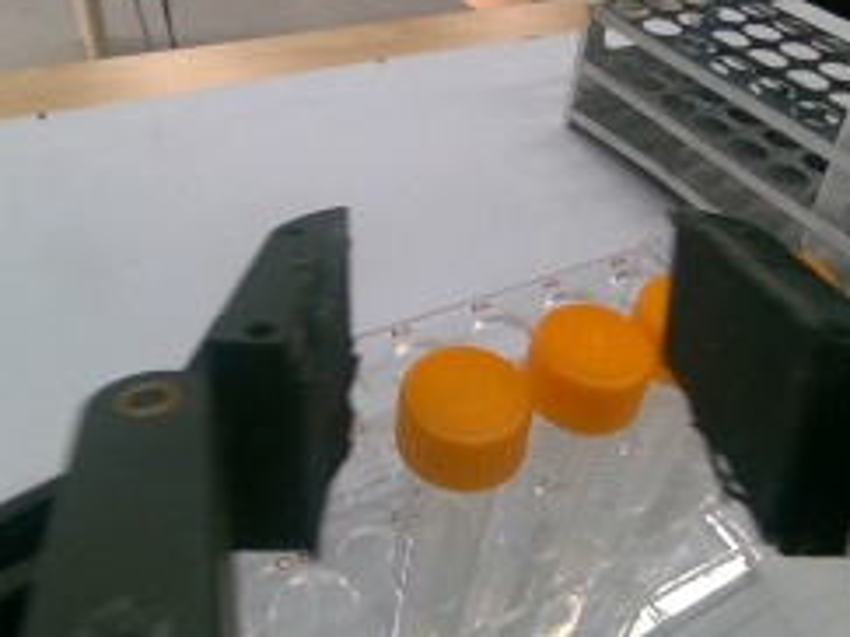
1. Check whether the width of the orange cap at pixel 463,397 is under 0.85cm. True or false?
false
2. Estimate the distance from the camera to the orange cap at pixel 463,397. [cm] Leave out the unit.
11.5
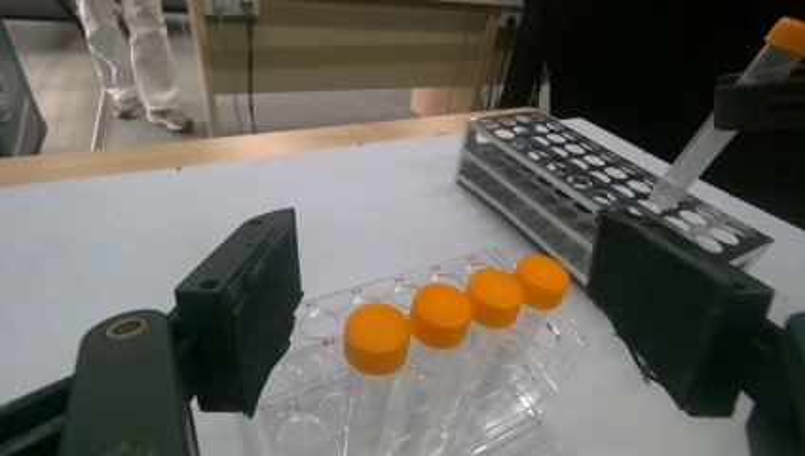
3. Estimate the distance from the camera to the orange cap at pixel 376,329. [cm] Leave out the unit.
12.6
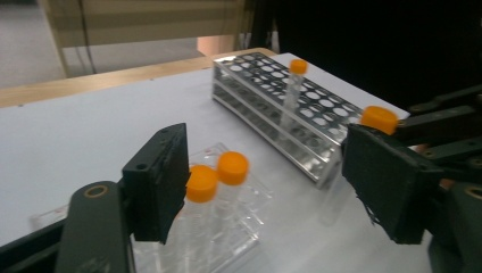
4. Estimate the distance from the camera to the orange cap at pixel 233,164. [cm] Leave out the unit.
15.5
